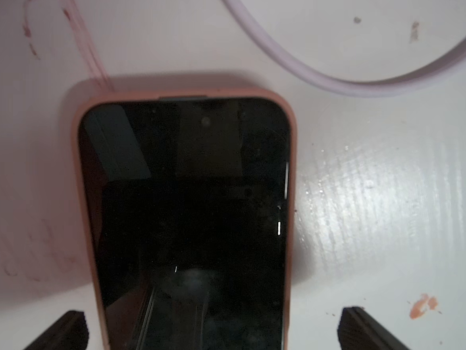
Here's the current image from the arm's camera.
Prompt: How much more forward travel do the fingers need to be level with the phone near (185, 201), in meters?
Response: 0.019 m

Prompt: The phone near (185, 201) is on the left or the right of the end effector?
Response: Left

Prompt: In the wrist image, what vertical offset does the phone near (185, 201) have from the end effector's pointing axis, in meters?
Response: Up 0.035 m

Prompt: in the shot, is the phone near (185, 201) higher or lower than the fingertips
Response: Higher

